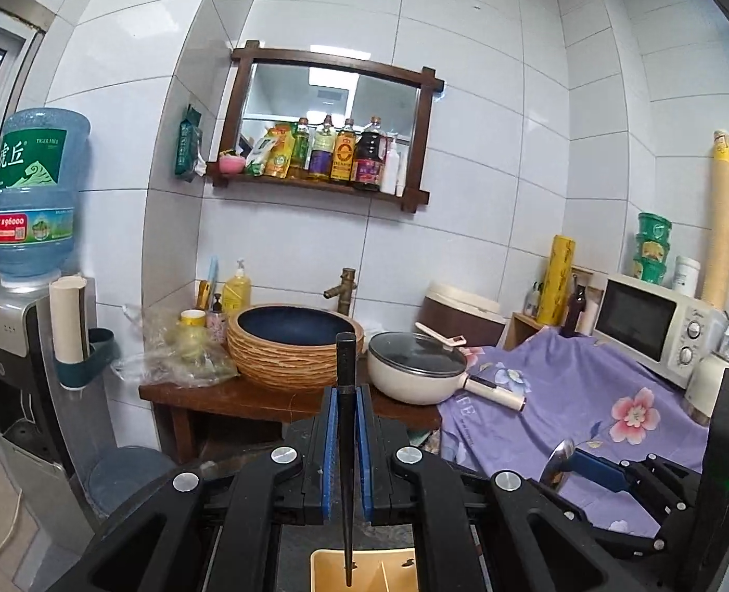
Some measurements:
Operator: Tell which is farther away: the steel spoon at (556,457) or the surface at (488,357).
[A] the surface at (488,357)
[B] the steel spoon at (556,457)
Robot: [A]
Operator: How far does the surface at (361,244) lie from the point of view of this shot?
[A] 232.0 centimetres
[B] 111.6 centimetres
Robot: [B]
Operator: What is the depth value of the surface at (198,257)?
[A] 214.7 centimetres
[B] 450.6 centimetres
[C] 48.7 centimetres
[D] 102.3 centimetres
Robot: [D]
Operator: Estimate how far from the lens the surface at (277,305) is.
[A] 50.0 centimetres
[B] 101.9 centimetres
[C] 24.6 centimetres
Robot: [B]
